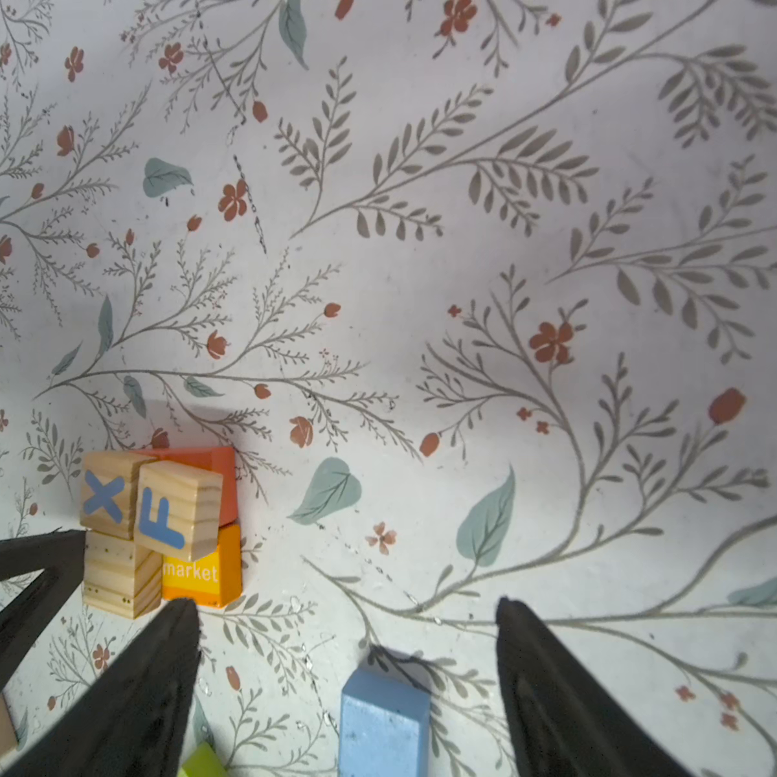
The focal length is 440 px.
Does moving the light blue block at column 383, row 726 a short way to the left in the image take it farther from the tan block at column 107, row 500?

No

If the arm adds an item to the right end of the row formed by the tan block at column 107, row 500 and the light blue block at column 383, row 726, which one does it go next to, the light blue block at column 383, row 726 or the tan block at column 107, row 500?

The light blue block

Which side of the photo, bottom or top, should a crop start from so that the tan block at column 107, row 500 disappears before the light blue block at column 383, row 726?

Top

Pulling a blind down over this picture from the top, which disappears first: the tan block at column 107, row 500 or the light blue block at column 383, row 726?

The tan block

